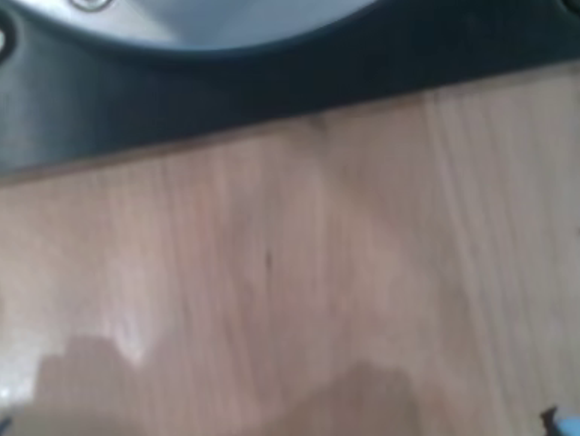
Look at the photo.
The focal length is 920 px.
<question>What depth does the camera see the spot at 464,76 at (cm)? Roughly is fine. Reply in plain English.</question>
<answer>The distance between the lens and the spot at 464,76 is 17 cm.</answer>
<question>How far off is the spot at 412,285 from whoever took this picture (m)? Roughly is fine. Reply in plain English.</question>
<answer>Looking through the camera, the spot at 412,285 is about 0.17 m away.</answer>
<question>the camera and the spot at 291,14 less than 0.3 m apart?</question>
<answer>Yep.</answer>
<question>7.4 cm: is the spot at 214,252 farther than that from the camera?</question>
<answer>Yep.</answer>
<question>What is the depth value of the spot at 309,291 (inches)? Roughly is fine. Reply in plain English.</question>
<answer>Relative to the camera, the spot at 309,291 sits at a depth of 7 in.</answer>
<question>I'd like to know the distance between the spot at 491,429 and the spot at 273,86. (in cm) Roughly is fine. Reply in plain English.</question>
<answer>The 3D distance between the spot at 491,429 and the spot at 273,86 comes to 8 cm.</answer>
